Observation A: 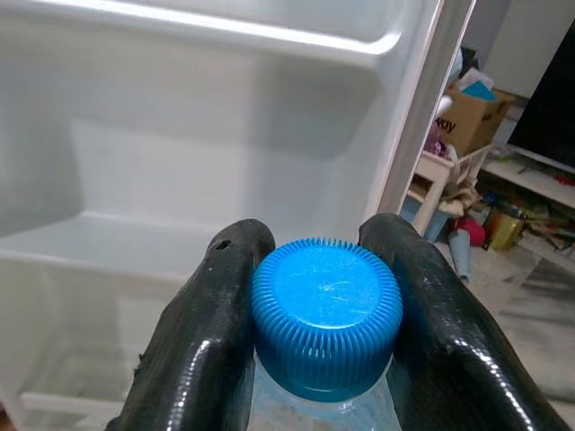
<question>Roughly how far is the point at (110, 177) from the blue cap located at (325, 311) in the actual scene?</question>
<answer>around 330 mm</answer>
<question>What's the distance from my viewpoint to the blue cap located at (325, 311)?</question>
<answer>around 66 mm</answer>
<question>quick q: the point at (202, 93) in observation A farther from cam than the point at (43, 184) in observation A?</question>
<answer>no</answer>
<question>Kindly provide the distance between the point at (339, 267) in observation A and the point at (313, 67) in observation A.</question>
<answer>around 222 mm</answer>
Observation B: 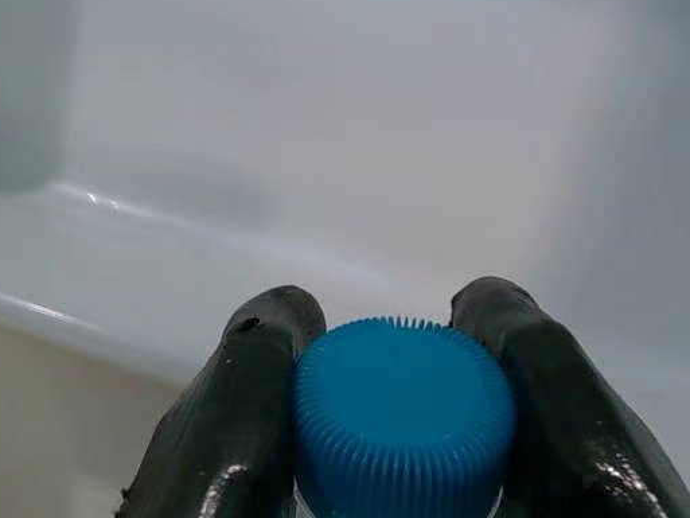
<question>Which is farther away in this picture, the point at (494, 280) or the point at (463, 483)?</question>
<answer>the point at (494, 280)</answer>
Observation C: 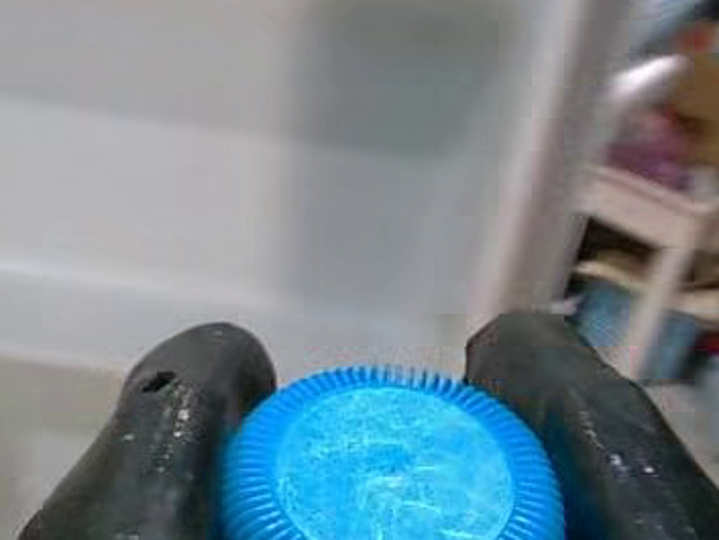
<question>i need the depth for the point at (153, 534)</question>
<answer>around 60 mm</answer>
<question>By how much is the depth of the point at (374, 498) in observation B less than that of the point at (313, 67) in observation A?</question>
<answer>203 mm</answer>
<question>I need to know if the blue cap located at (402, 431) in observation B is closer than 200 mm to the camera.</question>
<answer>yes</answer>
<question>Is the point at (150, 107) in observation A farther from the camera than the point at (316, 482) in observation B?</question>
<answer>yes</answer>
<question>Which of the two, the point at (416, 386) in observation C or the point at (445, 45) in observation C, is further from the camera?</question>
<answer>the point at (445, 45) in observation C</answer>
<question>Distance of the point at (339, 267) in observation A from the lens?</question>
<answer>around 75 mm</answer>
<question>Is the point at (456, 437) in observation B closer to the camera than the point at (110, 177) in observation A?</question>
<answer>yes</answer>
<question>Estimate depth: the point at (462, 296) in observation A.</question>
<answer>around 64 mm</answer>
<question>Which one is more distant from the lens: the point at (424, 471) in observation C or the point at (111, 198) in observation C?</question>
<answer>the point at (111, 198) in observation C</answer>
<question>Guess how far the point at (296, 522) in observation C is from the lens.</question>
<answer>around 66 mm</answer>
